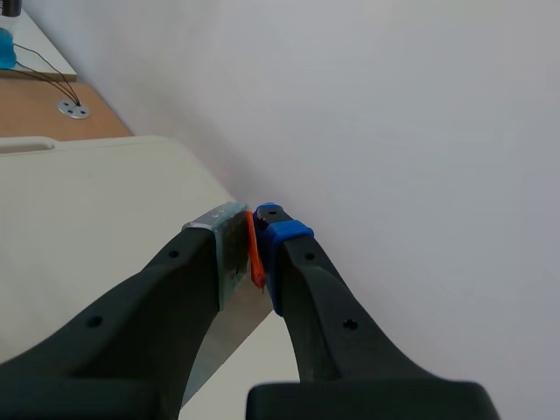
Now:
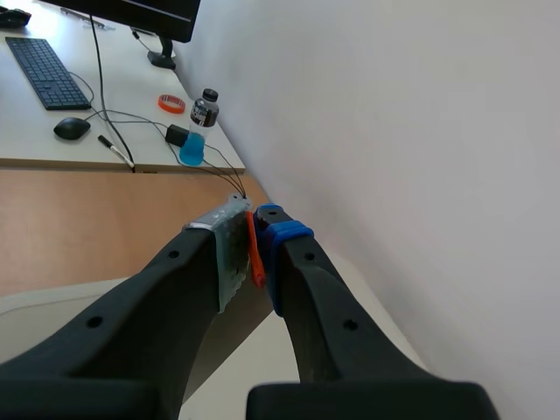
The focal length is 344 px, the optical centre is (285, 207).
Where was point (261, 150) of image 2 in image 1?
[92, 52]
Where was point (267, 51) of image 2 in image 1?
out of view
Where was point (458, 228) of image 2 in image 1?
[281, 107]
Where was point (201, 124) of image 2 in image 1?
[1, 12]
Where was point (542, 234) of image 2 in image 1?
[340, 102]
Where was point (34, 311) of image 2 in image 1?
out of view
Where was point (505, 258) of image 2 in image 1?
[316, 128]
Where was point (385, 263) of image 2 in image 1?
[226, 153]
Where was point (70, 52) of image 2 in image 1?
out of view
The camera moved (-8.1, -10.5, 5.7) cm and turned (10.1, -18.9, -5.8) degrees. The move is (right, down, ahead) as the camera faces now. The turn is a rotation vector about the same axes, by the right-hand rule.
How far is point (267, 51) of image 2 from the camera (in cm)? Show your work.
In image 1: out of view, so can't triangulate
Depth by eye: about 99.8 cm
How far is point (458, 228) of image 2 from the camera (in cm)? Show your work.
In image 1: (281, 107)
Lens distortion: small
With the camera's turn undone = (281, 107) rotated by (-10.1, 18.9, 5.8) degrees = (404, 173)
Disparity in y = 173 - 228 = -55 px
Pixels from centre = 173 - 207 = -34 px
Depth = (focal length * move down - pixels from centre * move ahead) / disparity = (344 * (-10.5) - (-34) * 5.7) / (-55) = (-3612 - (-193.8)) / (-55) = -3418.2 / (-55) = 62.1 cm
